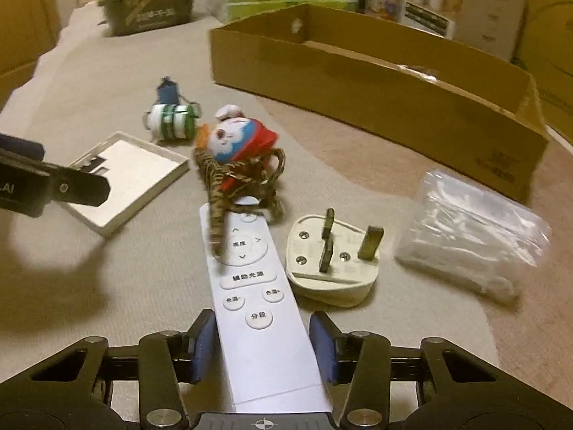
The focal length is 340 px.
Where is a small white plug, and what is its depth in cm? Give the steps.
Location: (332, 259)
Edge pixels: (287, 241), (377, 273)
Size in pixels = √((377 - 287)² + (273 - 241)²) = 96 px
True size ≈ 4.9 cm
Depth = focal length · true size / size in pixels = 340 · 4.9 / 96 = 17.4 cm
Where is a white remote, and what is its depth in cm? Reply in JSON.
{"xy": [273, 375], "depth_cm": 11.6}
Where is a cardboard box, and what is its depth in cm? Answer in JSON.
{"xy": [466, 109], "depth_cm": 21.6}
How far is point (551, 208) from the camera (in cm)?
23.1
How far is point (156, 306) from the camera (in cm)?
17.6
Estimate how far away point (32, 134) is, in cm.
30.4
